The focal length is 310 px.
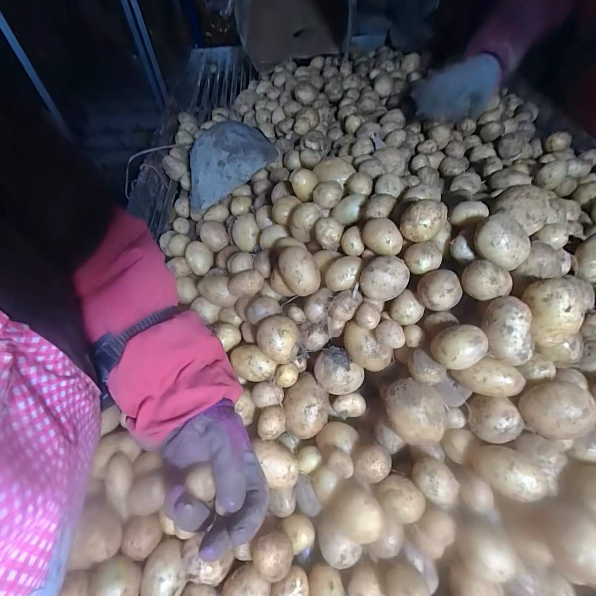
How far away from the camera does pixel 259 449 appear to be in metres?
0.34

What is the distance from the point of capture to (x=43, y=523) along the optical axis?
152mm

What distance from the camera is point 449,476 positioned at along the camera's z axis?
0.29 metres

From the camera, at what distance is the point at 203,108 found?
3.371 feet

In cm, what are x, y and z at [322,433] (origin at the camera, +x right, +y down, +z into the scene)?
(2.7, 15.1, 35.0)

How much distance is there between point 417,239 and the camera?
0.33 metres

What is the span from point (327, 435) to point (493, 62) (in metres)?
0.69

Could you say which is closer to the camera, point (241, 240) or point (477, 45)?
point (241, 240)

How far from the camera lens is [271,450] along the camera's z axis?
340 mm

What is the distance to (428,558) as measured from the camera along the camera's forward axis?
29.8 centimetres

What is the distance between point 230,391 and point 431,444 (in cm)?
21.2

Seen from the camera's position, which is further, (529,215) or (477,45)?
(477,45)

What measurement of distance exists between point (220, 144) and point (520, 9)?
2.156 feet

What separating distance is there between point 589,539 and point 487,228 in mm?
245

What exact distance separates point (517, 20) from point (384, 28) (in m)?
0.78

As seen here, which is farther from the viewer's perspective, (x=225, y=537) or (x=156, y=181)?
(x=156, y=181)

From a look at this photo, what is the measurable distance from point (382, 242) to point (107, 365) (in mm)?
308

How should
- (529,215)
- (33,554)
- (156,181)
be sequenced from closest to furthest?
1. (33,554)
2. (529,215)
3. (156,181)

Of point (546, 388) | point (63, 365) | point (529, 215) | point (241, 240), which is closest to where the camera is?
point (63, 365)

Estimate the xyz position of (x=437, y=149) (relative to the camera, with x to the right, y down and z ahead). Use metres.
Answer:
(0.270, -0.289, 0.615)

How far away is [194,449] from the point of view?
28.8 centimetres

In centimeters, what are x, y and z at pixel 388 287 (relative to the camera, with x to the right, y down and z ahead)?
(9.1, -1.1, 31.8)

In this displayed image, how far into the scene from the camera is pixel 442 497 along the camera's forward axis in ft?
0.93
